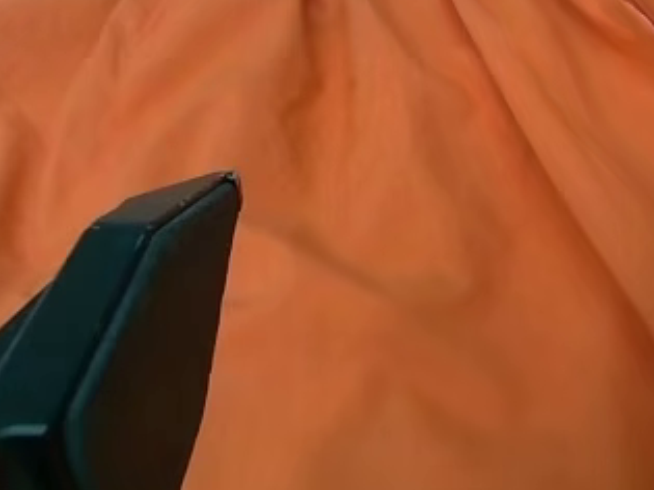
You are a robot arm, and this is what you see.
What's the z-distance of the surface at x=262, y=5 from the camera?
9.9 in.
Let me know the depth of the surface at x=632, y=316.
6.7 in.
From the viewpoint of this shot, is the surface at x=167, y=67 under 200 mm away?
No.
